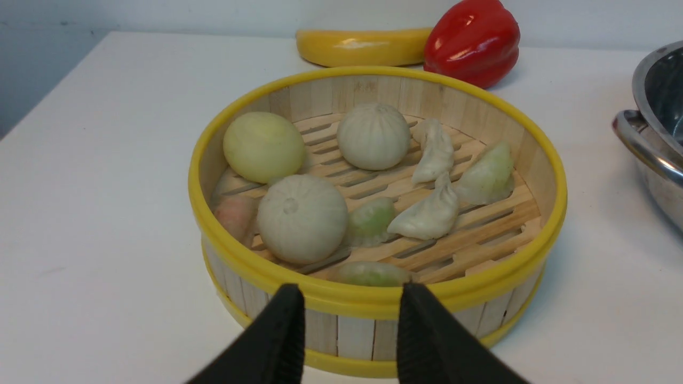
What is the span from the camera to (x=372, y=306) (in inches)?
8.00

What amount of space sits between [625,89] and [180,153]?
0.425 metres

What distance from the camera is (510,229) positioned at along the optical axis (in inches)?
11.36

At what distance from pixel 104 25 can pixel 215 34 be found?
0.435 ft

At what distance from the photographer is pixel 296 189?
0.259 metres

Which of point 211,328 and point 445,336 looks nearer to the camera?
point 445,336

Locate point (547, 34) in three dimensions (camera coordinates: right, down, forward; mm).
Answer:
(229, -183, 544)

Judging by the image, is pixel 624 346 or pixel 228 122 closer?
pixel 624 346

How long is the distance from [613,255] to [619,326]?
0.057 m

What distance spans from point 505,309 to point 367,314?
0.250ft

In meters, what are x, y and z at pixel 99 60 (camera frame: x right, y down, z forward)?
(-0.259, -0.146, 0.513)

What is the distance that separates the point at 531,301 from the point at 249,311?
162 millimetres

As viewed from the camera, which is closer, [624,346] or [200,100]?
[624,346]

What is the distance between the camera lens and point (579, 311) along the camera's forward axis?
10.96 inches

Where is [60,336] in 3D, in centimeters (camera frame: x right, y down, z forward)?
(-15.4, 7.5, 26.3)

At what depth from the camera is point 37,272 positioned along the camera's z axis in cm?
29.6

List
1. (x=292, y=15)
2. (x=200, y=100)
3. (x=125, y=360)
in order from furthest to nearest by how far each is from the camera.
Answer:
(x=292, y=15)
(x=200, y=100)
(x=125, y=360)

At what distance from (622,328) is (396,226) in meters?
0.138

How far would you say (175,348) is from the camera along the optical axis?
25.8 cm

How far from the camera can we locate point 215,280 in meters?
0.275

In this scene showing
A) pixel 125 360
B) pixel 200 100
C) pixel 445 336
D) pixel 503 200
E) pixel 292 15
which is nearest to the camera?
pixel 445 336

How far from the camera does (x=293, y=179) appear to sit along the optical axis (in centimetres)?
26.6

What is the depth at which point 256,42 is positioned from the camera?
0.552m
